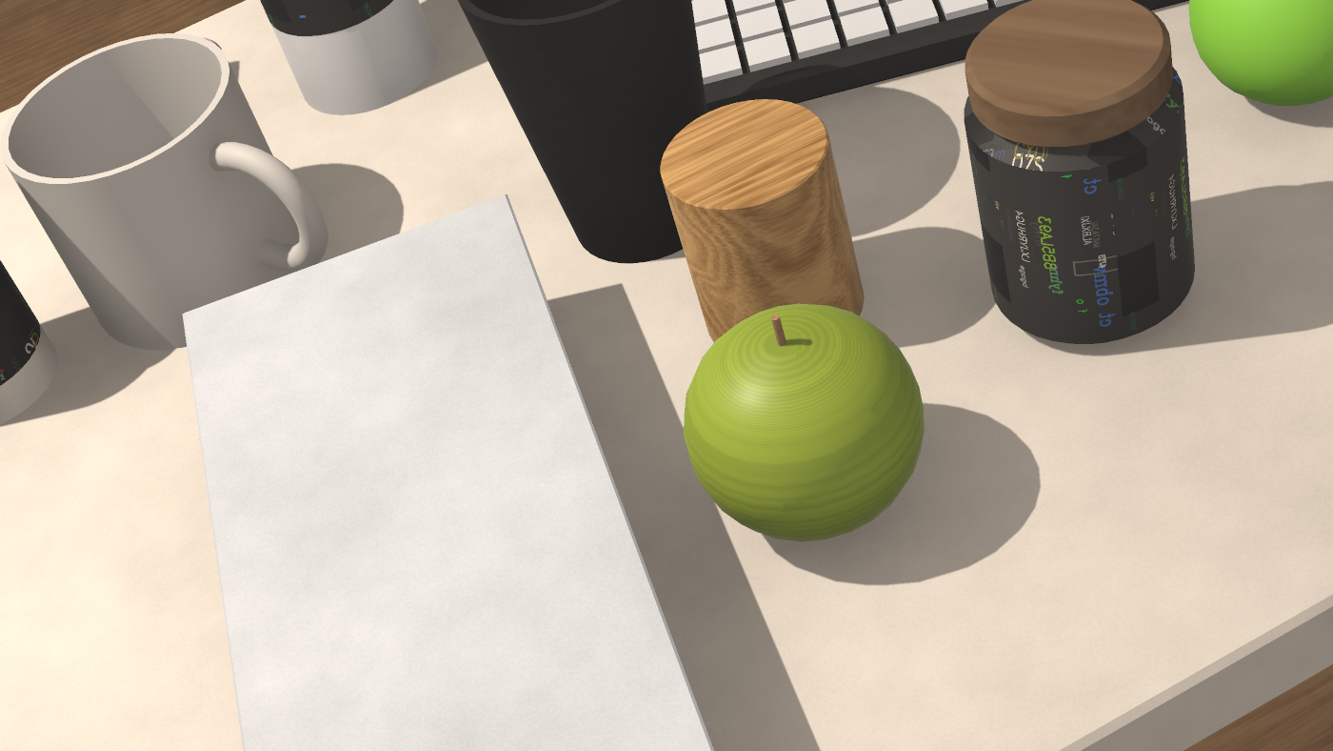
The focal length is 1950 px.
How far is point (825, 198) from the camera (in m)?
0.61
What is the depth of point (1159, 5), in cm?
72.8
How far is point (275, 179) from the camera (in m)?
0.68
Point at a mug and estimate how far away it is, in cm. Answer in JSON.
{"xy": [166, 200], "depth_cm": 68.2}
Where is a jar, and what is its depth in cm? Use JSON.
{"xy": [1081, 168], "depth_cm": 56.0}
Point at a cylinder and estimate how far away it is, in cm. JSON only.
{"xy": [761, 213], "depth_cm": 59.8}
